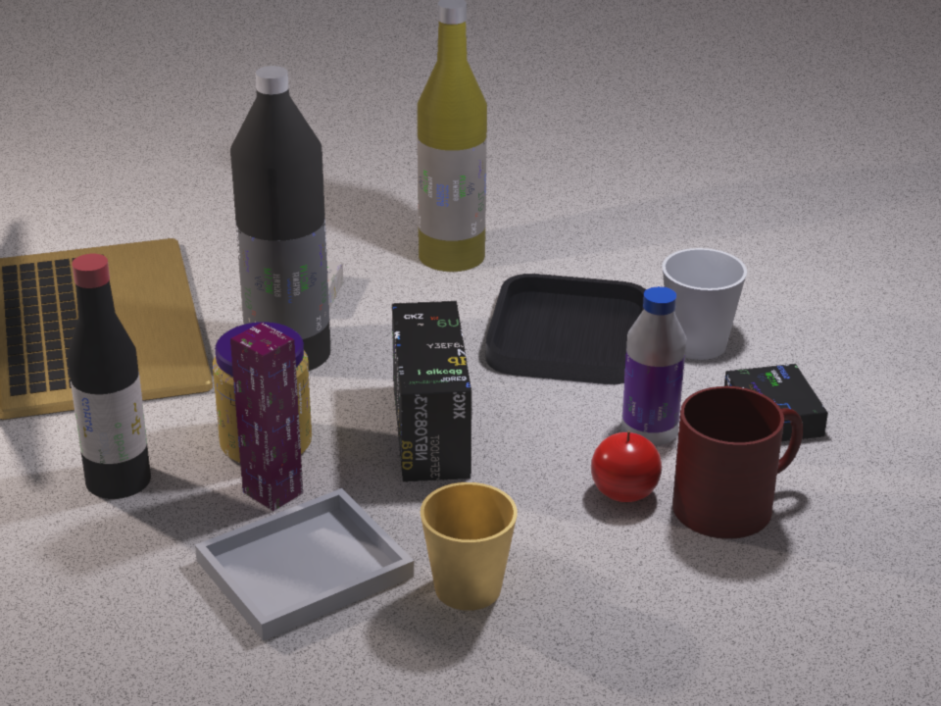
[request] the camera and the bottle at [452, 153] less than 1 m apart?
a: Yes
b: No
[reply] b
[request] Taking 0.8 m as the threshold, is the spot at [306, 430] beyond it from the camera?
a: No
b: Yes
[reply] b
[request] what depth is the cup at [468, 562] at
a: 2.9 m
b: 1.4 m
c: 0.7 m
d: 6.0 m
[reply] b
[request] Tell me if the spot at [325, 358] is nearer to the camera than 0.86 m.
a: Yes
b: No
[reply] b
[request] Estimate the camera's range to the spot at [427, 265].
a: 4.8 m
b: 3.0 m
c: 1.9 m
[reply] c
